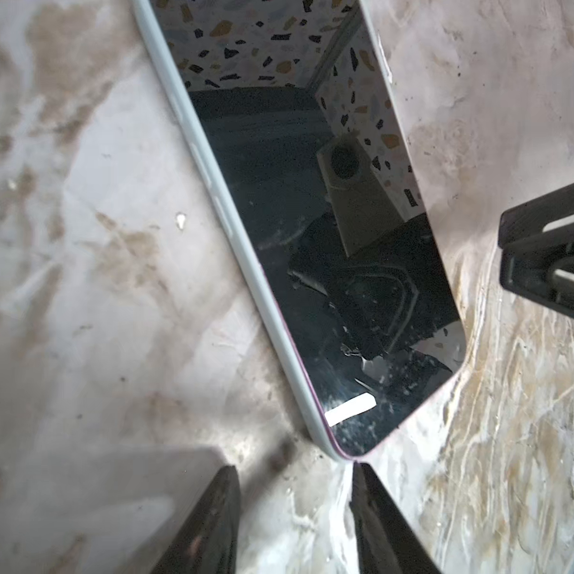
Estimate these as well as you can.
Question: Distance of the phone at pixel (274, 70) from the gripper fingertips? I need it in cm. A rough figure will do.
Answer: Approximately 12 cm.

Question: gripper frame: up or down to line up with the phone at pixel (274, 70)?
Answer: Up.

